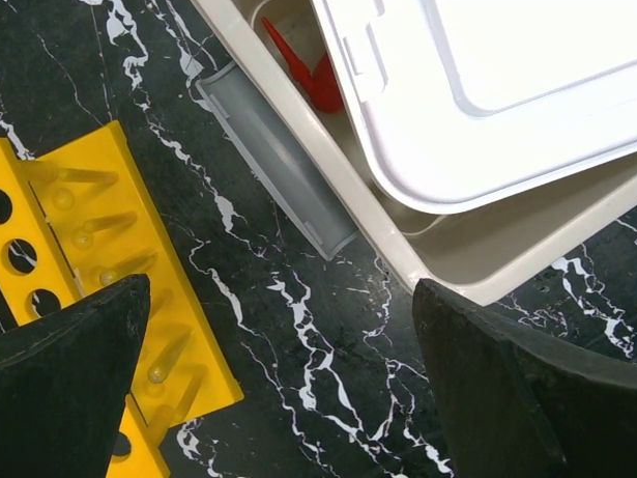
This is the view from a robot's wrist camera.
I want to know the distance between the gripper fingertips and the white lid. Round it.

12 centimetres from the fingertips.

